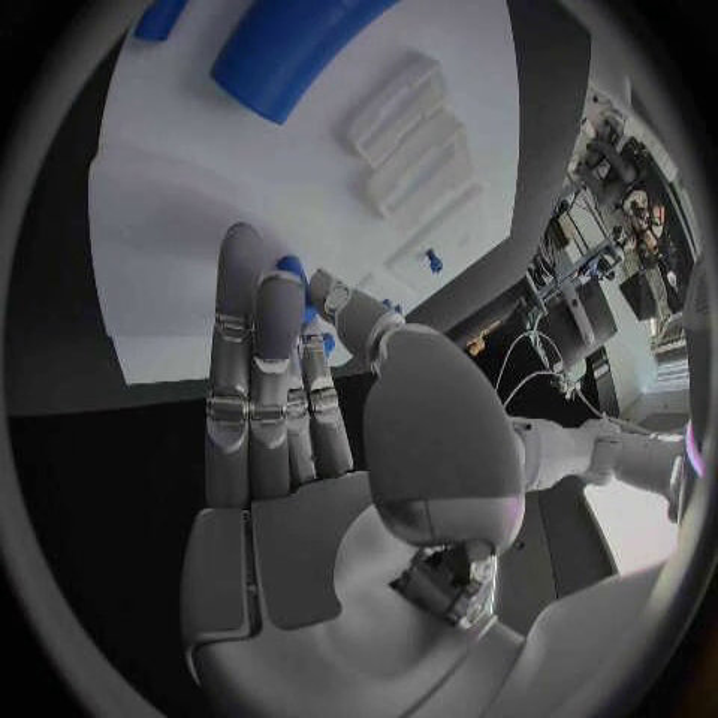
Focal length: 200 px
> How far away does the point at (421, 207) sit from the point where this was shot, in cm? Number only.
13.7
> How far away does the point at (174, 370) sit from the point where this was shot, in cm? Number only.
16.6
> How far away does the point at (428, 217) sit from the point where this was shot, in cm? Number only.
15.7
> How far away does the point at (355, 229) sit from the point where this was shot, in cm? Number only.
14.0
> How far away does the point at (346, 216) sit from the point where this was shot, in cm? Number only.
12.7
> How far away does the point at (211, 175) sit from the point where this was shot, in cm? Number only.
6.7
